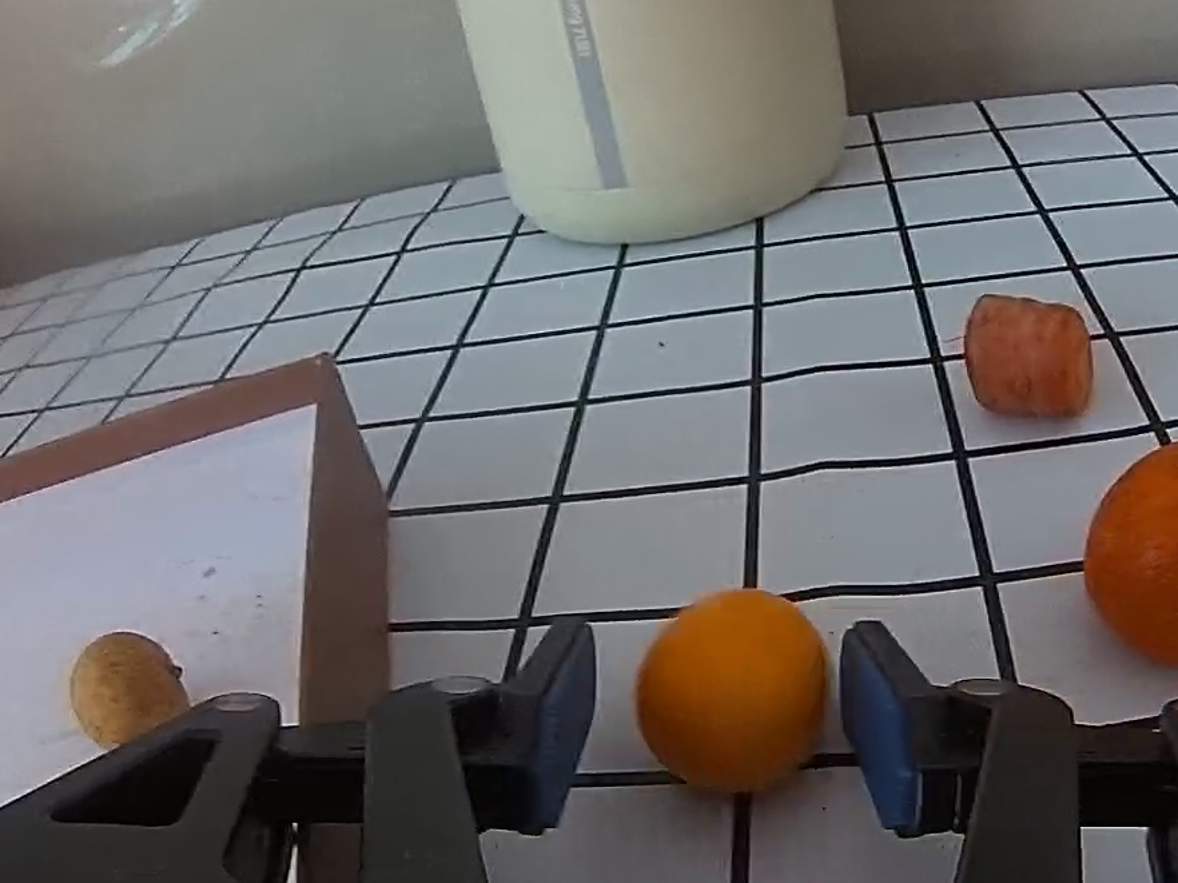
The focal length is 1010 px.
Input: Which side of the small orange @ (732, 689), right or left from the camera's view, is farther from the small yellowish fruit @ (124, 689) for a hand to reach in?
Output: right
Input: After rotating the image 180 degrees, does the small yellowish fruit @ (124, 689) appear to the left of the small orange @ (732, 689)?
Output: no
